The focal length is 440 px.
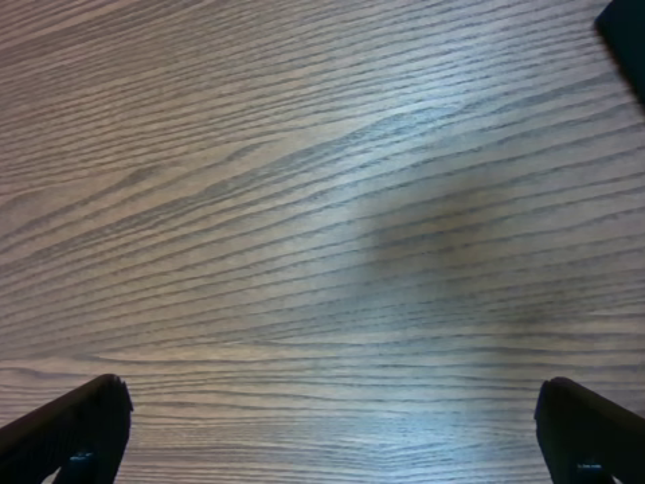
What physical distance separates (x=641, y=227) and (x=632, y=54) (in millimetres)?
82

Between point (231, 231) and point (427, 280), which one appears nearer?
point (427, 280)

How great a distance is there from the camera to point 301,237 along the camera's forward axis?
0.840 feet

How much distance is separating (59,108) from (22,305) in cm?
14.6

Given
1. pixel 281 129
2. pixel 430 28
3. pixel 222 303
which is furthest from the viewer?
pixel 222 303

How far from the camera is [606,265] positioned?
21.7 cm

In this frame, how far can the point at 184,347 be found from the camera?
29.1 centimetres

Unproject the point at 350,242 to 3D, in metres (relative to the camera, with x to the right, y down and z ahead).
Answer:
(0.016, 0.000, 0.249)

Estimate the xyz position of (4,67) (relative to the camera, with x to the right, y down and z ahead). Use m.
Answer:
(-0.208, -0.114, 0.287)

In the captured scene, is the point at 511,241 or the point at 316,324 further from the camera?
the point at 316,324

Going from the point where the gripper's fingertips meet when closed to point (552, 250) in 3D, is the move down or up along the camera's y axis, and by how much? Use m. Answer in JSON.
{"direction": "up", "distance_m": 0.030}

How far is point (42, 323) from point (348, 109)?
0.266 m

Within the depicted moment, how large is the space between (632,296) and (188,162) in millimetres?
255

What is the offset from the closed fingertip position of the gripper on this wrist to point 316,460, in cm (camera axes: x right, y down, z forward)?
(-0.6, 10.6, 18.5)

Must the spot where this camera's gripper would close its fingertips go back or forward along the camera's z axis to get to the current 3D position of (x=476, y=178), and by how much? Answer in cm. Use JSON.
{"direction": "forward", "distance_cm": 13.1}

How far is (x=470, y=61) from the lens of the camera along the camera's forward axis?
21.6cm

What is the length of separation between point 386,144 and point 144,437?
0.863 feet

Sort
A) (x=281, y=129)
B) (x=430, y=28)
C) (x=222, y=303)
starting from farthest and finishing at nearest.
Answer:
(x=222, y=303) > (x=281, y=129) > (x=430, y=28)

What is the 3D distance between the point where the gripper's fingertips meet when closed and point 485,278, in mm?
164

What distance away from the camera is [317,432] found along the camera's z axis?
0.276 metres

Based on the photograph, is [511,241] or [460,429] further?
[460,429]

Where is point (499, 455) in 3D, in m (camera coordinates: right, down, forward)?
(0.102, 0.123, 0.249)

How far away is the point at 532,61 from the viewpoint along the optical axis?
20.9cm

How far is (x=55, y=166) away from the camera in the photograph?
0.291 m

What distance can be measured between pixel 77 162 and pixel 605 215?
12.30 inches

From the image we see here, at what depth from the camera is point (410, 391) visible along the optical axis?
25.6cm

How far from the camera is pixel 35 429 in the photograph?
6.9cm
